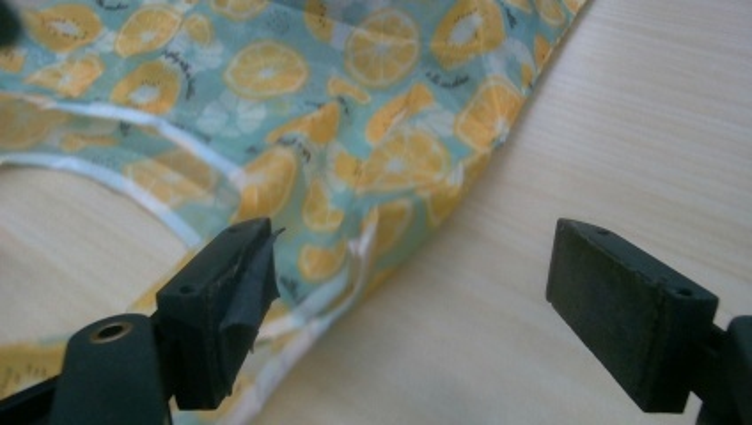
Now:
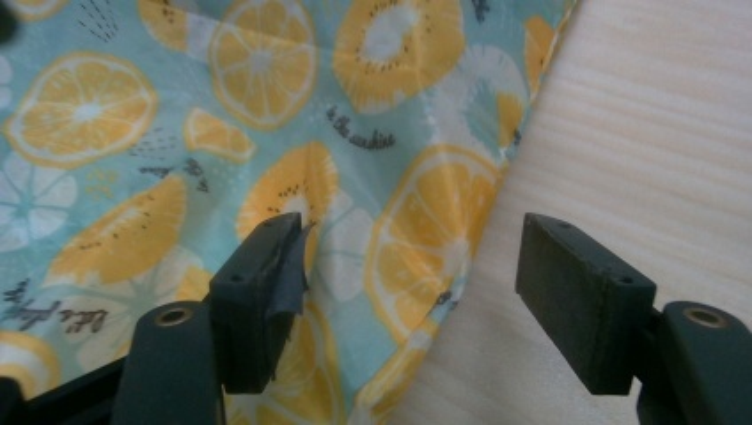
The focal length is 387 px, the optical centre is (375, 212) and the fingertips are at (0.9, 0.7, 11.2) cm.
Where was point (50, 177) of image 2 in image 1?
[249, 104]
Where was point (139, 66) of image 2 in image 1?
[298, 50]
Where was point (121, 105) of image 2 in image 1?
[287, 70]
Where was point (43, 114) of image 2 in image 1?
[242, 71]
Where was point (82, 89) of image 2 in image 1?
[263, 60]
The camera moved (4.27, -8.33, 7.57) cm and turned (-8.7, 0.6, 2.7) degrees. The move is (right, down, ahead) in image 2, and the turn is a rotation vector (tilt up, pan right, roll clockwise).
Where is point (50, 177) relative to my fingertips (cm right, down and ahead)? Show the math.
Same point in image 1: (249, 104)
Lens distortion: small
Corrected for the turn = (249, 104) rotated by (8.7, -0.6, -2.7) degrees = (231, 44)
Parallax in x = 231 - 50 = 181 px
Pixels from centre = 231 - 375 = -144 px
Depth = (focal length * move right - pixels from centre * move ahead) / parallax = (387 * 4.27 - (-144) * 7.57) / 181 = (1652.49 - (-1090.08)) / 181 = 2742.57 / 181 = 15.2 cm
Right of the camera = (x - centre x) * depth / focal length = (50 - 375) * 15.2 / 387 = -12.8 cm
Down from the camera = (y - centre y) * depth / focal length = (177 - 212) * 15.2 / 387 = -1.4 cm
From the fingertips = (right, down, depth) - fingertips = (-12.8, -1.4, 15.2) - (0.9, 0.7, 11.2) = (-13.7, -2.1, 4.0) cm
Between the fingers? no
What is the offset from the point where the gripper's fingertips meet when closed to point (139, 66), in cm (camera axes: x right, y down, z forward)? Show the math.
Same point in image 1: (298, 50)
Lens distortion: small
Corrected for the turn = (298, 50) rotated by (8.7, -0.6, -2.7) degrees = (278, -20)
Parallax in x = 278 - 139 = 139 px
Pixels from centre = 278 - 375 = -97 px
Depth = (focal length * move right - pixels from centre * move ahead) / parallax = (387 * 4.27 - (-97) * 7.57) / 139 = (1652.49 - (-734.29)) / 139 = 2386.78 / 139 = 17.2 cm
Right of the camera = (x - centre x) * depth / focal length = (139 - 375) * 17.2 / 387 = -10.5 cm
Down from the camera = (y - centre y) * depth / focal length = (66 - 212) * 17.2 / 387 = -6.5 cm
From the fingertips = (right, down, depth) - fingertips = (-10.5, -6.5, 17.2) - (0.9, 0.7, 11.2) = (-11.4, -7.2, 6.0) cm
Between the fingers? no
